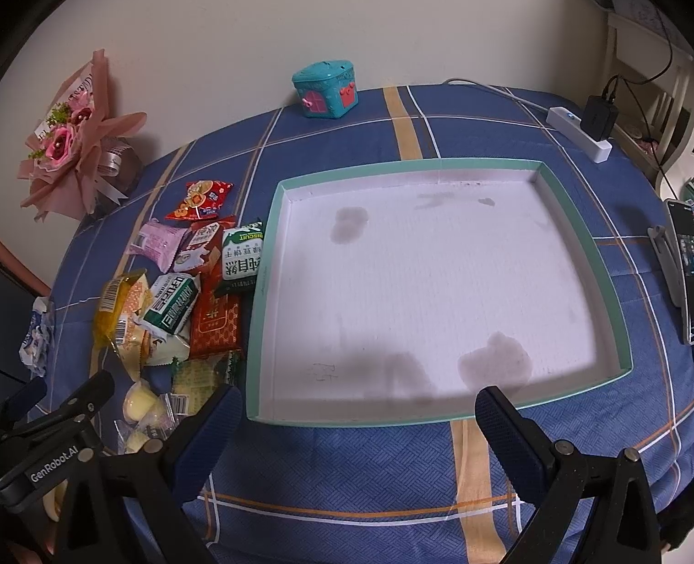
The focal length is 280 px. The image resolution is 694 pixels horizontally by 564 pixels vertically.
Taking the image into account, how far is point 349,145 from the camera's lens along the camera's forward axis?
0.336m

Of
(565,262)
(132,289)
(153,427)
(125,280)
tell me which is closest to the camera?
(153,427)

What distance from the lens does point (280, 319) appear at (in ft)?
0.754

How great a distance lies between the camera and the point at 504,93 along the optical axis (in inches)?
14.44

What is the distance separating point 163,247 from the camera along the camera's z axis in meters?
0.287

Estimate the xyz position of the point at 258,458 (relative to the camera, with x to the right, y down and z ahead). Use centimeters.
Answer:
(-6.8, 13.1, 17.4)

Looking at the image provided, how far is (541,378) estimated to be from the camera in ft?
0.533

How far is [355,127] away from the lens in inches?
14.15

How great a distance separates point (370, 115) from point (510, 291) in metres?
0.329

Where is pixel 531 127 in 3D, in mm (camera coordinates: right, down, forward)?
(277, -244, 314)

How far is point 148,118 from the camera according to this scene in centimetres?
42.5

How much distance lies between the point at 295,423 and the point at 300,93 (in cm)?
43.9

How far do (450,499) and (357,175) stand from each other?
291 mm

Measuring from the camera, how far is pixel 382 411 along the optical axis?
7.02 inches

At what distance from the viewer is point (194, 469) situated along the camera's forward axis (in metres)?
0.060

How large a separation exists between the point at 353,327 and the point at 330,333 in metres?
0.018

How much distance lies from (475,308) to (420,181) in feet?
0.481

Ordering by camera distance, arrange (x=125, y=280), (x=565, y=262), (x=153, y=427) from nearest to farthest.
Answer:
(x=153, y=427), (x=565, y=262), (x=125, y=280)

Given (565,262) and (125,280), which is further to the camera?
(125,280)

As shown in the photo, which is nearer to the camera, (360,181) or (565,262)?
(565,262)

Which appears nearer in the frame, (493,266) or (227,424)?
(227,424)

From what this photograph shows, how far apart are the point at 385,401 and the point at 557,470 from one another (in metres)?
0.142

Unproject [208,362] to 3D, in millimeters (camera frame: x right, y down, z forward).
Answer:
(-114, 64, 204)
